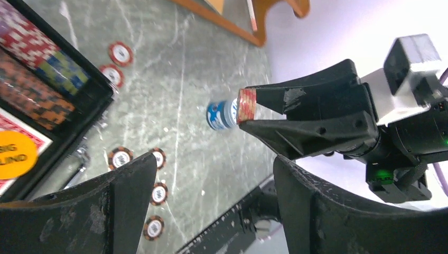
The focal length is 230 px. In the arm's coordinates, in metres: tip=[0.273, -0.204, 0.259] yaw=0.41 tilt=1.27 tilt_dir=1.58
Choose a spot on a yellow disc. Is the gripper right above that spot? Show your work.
Yellow disc: at (17, 145)
Spot straight below the gripper: (73, 161)
Error right in the image ≈ -0.063 m
Error up in the image ≈ 0.012 m
Image right, in the arm's axes = (cos(yaw), sin(yaw)) = (cos(0.41), sin(0.41)) = (0.917, 0.399)
Image up, in the arm's axes = (-sin(yaw), cos(yaw)) = (-0.399, 0.917)
Move = error right · image right + error up · image up = -0.063 · (0.917, 0.399) + 0.012 · (-0.399, 0.917) = (-0.063, -0.014) m
Goal = tip + move = (0.273, -0.204) + (-0.063, -0.014) = (0.210, -0.218) m
Length of the move = √((-0.063)² + (-0.014)²) = 0.065 m
Lined up (within 0.02 m)? 0.065 ≥ 0.02, so no
